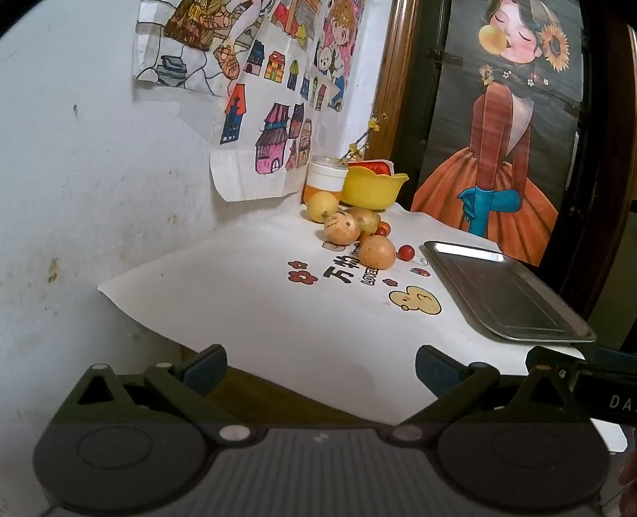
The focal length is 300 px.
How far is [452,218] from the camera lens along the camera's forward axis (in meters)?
1.007

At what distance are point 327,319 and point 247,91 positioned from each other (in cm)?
29.7

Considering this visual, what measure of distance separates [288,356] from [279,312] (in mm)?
54

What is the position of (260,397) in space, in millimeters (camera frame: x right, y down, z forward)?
(-38, 76, 172)

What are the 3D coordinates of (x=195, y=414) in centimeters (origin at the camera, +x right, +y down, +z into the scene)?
(-3.2, 3.5, 6.4)

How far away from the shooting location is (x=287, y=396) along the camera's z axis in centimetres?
16.8

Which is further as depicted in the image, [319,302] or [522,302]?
[522,302]

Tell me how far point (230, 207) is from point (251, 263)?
0.371 ft

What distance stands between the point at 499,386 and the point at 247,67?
39.5 centimetres

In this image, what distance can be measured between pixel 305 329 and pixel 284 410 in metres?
0.073

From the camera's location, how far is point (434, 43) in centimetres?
76.5

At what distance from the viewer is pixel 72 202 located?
16.1cm

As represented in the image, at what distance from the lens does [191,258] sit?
291 mm

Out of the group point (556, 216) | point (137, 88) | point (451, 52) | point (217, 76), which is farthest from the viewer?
point (556, 216)

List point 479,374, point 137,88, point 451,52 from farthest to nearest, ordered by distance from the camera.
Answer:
point 451,52, point 137,88, point 479,374

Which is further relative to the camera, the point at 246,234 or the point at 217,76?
the point at 246,234

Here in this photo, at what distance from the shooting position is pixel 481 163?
2.953 ft

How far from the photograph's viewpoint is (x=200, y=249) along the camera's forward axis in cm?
31.5

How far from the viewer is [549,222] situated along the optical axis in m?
0.894

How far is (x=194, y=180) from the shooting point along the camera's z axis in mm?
296

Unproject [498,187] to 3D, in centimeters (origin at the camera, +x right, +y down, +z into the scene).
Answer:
(65.5, -32.8, 91.3)

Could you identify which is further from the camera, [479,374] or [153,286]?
[153,286]

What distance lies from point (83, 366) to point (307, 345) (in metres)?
0.213
